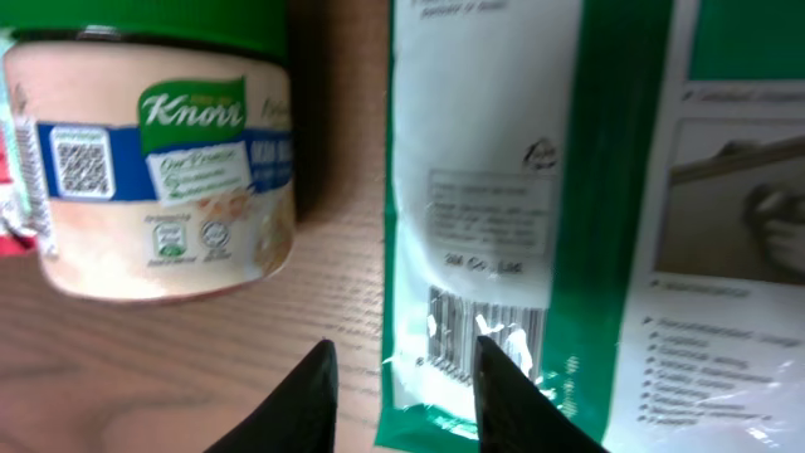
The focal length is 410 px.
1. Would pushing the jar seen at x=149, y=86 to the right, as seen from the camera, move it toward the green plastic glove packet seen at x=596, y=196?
yes
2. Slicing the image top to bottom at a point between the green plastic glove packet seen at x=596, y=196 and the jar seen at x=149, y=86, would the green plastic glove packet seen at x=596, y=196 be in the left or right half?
right
